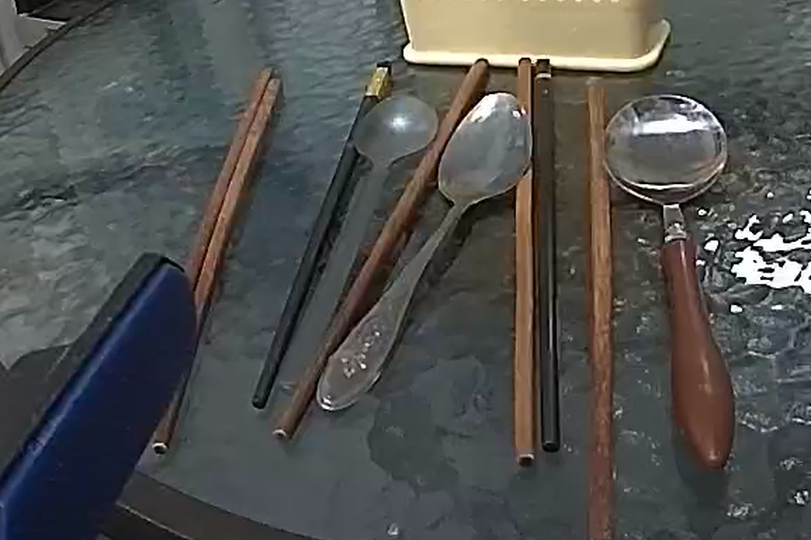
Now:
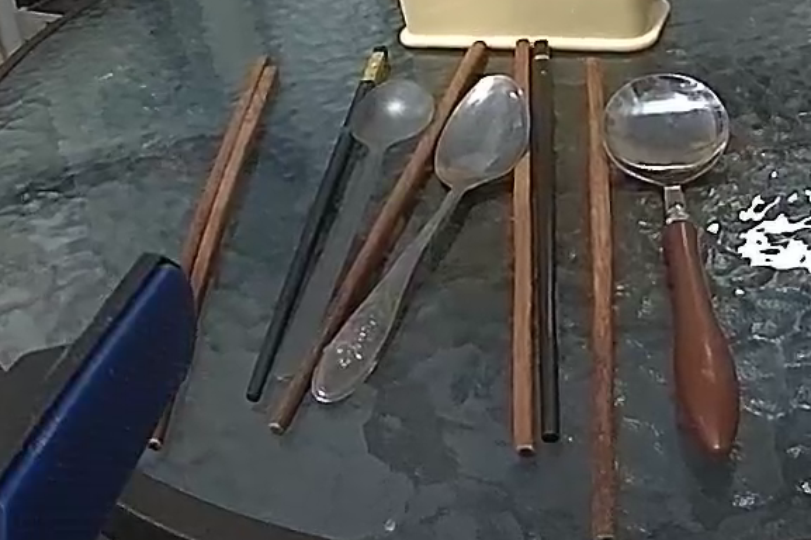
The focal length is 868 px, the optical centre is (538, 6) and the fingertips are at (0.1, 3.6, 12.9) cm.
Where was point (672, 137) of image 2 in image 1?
[672, 157]
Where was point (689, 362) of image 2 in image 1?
[686, 376]
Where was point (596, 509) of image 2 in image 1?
[593, 518]
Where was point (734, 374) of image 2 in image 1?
[729, 389]
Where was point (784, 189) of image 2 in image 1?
[780, 209]
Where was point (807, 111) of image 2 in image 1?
[804, 133]
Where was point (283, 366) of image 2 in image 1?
[288, 375]
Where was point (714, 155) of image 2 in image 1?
[712, 175]
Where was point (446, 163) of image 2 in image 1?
[448, 179]
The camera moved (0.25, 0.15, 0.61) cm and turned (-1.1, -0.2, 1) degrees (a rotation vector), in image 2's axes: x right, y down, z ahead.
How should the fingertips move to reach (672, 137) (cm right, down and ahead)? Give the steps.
In image 1: (672, 157)
Lens distortion: small
Corrected for the turn = (672, 157) rotated by (1.1, 0.2, -1) degrees = (677, 138)
Shift in x = 677 − 672 = 5 px, too small to triangulate
Depth ≈ 30.2 cm
Right of the camera = (x − centre x) × depth ÷ focal length = (672 − 538) × 30.2 ÷ 868 = 4.7 cm
Down from the camera = (y − centre y) × depth ÷ focal length = (137 − 6) × 30.2 ÷ 868 = 4.6 cm
Offset = (right, down, depth) − fingertips = (4.7, 4.6, 30.2) − (0.1, 3.6, 12.9) = (4.6, 1.0, 17.3) cm
If I closed now, would that point be between the fingertips? no
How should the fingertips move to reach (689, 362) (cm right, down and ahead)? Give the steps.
In image 1: (686, 376)
Lens distortion: too large to triangulate
Depth ≈ 20.1 cm
Right of the camera ≈ 3.8 cm
Down from the camera ≈ 8.9 cm
Offset = (right, down, depth) − fingertips = (3.8, 8.9, 20.1) − (0.1, 3.6, 12.9) = (3.7, 5.3, 7.2) cm
If I closed now, would that point be between the fingertips? no
